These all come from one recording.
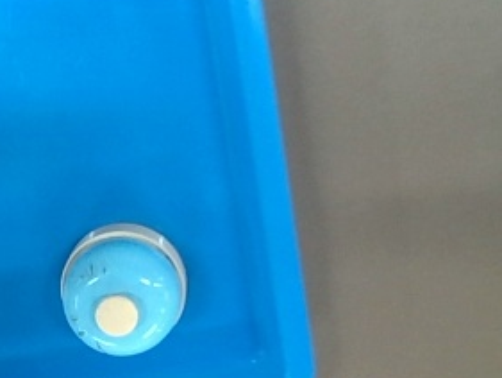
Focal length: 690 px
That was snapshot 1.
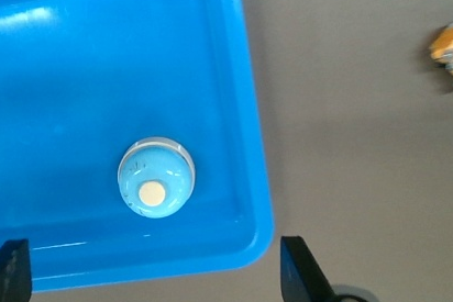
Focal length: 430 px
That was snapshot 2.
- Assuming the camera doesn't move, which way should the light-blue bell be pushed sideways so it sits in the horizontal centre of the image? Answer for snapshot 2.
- Right.
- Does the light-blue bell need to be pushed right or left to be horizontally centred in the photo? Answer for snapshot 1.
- Right.
